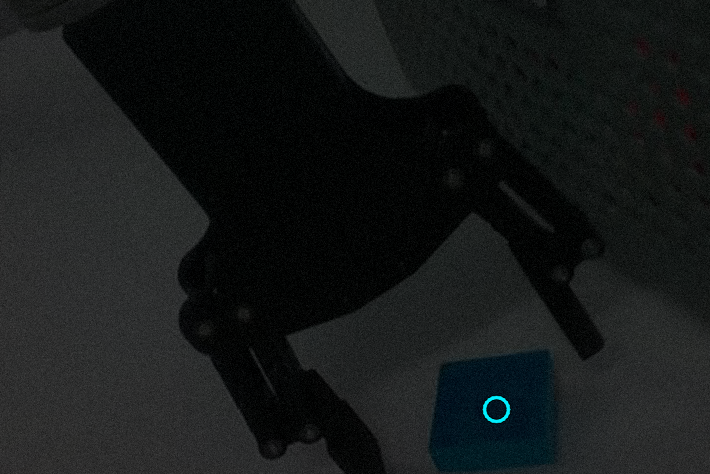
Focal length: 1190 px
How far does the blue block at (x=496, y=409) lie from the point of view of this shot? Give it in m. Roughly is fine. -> approximately 0.32 m
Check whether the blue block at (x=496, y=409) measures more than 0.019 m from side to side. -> yes
